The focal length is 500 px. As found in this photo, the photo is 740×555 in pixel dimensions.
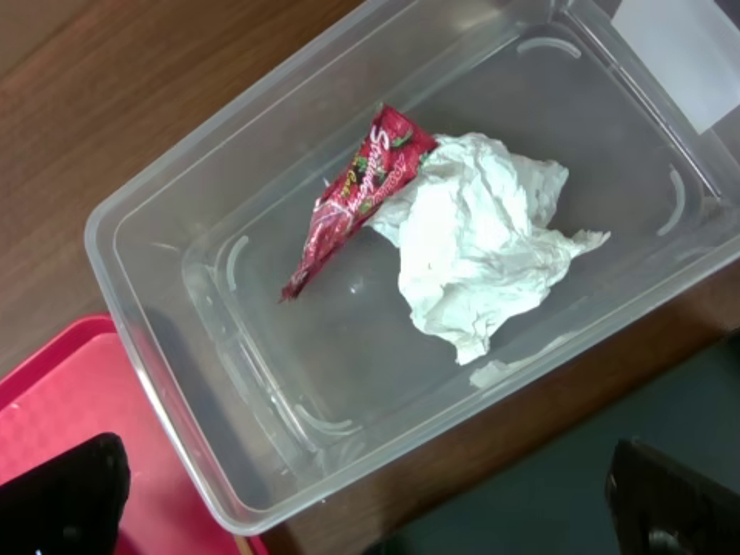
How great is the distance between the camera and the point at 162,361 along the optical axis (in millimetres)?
254

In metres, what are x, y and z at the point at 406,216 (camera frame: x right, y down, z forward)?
(0.021, -0.036, 0.295)

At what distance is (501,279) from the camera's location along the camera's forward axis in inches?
11.15

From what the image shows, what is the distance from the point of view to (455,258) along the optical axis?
0.281 metres

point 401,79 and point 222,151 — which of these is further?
point 401,79

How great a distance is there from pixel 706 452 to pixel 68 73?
20.75 inches

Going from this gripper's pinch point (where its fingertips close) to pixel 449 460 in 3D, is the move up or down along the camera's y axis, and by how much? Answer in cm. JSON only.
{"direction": "down", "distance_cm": 7.9}

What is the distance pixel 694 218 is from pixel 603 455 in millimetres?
148

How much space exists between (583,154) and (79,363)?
379 millimetres

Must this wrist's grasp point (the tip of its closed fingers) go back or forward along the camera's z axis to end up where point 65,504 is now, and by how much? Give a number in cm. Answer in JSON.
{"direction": "back", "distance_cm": 1.9}

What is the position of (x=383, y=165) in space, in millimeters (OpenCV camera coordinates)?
(8, -67, 299)

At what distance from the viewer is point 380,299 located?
0.325m

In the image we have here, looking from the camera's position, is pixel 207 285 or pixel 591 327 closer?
pixel 591 327

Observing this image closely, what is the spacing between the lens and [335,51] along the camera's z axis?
25.3 cm

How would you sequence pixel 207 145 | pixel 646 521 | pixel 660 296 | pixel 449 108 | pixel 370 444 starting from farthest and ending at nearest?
pixel 449 108
pixel 370 444
pixel 207 145
pixel 660 296
pixel 646 521

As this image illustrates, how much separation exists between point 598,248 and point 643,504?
0.790ft

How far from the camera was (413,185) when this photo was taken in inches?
11.40

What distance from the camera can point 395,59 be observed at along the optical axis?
0.293 m

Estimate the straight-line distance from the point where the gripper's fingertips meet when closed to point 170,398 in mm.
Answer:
182

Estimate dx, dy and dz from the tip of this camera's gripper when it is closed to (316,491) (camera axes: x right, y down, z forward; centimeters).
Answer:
(-2.4, 6.4, 13.5)

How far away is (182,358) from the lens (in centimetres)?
32.6

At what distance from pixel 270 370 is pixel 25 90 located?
32.1 centimetres

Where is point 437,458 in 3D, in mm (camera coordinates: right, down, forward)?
(42, 113, 312)

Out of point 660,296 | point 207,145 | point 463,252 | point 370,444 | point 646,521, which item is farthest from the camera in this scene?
point 370,444

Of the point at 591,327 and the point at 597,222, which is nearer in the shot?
the point at 591,327

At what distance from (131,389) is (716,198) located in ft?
1.308

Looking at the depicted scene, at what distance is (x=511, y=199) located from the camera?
272 millimetres
